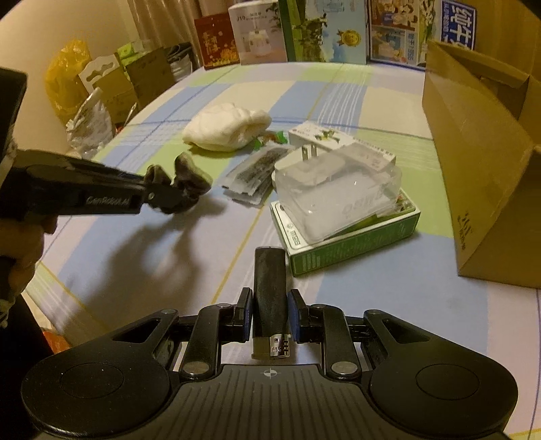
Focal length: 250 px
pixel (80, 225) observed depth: 0.285 m.
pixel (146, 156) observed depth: 0.362 m.
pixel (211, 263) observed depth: 0.217 m.
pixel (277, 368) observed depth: 0.058 m.
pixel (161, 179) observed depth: 0.206 m.
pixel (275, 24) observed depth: 0.466 m.
